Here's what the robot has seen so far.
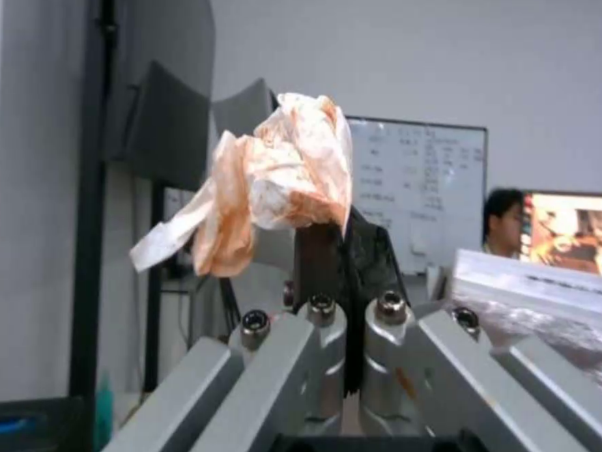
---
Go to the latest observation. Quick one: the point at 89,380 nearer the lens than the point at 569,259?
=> Yes.
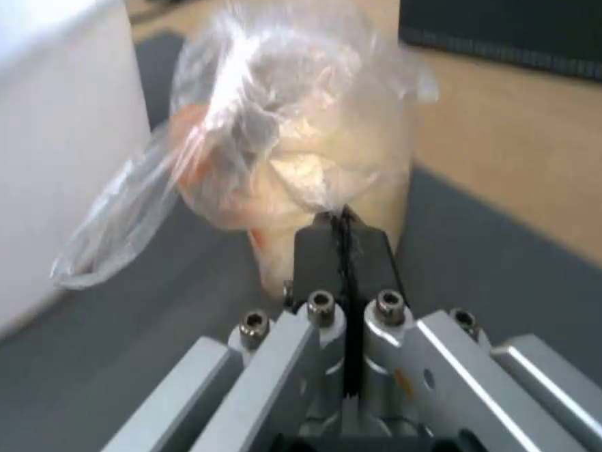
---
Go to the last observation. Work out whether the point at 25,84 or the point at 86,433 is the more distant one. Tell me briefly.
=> Looks like the point at 25,84.
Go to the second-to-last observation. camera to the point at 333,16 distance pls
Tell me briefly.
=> The camera is 263 cm from the point at 333,16.
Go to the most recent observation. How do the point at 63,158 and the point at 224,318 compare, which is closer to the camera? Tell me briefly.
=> It looks like the point at 224,318 is nearer.
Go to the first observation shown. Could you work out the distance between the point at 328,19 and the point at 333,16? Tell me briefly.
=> Approximately 4 cm.
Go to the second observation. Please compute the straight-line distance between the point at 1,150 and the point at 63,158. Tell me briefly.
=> They're about 3 cm apart.
